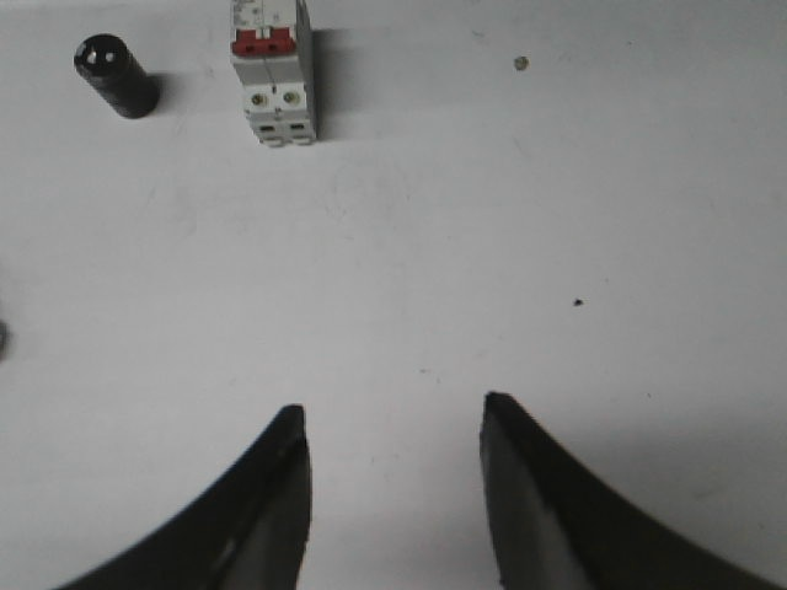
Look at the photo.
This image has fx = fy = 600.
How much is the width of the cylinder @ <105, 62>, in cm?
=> roughly 2.8 cm
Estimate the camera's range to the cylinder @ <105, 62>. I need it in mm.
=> Maybe 337 mm.
